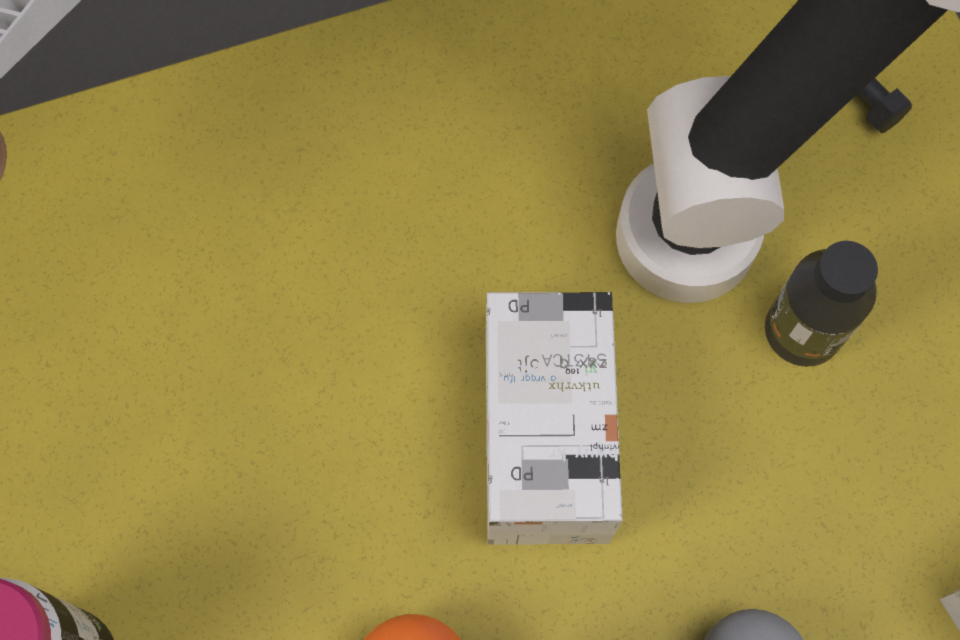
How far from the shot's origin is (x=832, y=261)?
67.9 centimetres

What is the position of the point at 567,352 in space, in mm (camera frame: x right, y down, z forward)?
(46, 17, 693)

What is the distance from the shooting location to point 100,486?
0.735 metres

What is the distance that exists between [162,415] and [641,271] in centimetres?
28.8

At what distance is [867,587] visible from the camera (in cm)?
71.9

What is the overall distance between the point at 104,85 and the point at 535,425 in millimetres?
362

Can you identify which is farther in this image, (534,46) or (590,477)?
(534,46)

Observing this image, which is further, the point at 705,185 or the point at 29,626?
the point at 705,185

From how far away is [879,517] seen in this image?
73.2 cm

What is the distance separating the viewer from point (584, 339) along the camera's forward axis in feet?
2.281

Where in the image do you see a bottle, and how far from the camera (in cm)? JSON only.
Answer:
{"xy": [822, 303], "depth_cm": 69.1}

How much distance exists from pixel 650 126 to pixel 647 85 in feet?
0.441

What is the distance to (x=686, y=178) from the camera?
66.4cm

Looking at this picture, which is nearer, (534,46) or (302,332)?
(302,332)

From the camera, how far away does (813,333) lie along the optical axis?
71.3cm

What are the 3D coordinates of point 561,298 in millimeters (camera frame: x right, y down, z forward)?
(44, -12, 703)

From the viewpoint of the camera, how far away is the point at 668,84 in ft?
2.706

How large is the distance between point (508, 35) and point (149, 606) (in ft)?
1.348
